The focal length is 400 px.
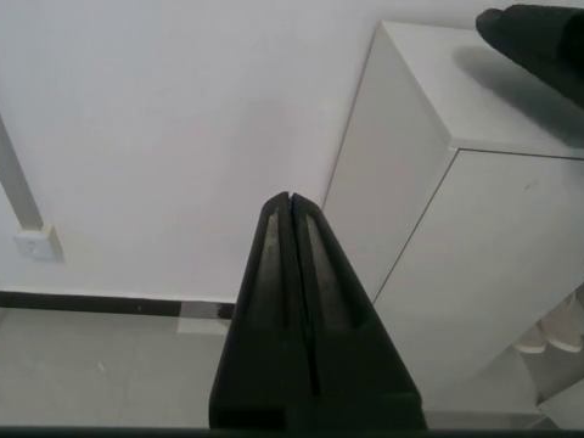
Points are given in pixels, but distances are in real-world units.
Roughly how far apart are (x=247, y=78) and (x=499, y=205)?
312mm

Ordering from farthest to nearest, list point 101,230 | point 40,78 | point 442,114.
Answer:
point 101,230
point 40,78
point 442,114

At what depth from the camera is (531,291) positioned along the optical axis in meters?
0.429

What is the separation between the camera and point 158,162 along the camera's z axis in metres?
0.552

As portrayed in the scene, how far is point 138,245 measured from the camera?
2.166ft

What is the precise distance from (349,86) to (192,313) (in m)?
0.544

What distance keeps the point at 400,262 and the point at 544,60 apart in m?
0.184

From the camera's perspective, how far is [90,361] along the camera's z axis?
71.8 cm

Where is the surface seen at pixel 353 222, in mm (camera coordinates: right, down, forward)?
(72, 3, 490)

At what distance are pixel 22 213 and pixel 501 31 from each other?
25.31 inches

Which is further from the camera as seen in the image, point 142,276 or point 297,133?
point 142,276

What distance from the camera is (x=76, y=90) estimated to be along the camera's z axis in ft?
1.540

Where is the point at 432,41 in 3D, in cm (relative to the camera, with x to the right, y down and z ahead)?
(13.5, -17.2, 39.9)

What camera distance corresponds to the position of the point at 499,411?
69.9 cm

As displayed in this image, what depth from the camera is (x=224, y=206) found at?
2.025ft

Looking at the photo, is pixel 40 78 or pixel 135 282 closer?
pixel 40 78

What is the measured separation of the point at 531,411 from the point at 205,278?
1.999 feet

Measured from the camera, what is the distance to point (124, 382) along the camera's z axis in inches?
27.88

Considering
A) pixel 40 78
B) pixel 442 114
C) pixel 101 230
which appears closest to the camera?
pixel 442 114

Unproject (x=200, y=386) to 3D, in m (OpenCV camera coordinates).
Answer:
(-0.175, 0.316, 0.734)

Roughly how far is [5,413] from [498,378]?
2.840ft

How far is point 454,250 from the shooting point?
362 millimetres

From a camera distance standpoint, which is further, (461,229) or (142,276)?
(142,276)
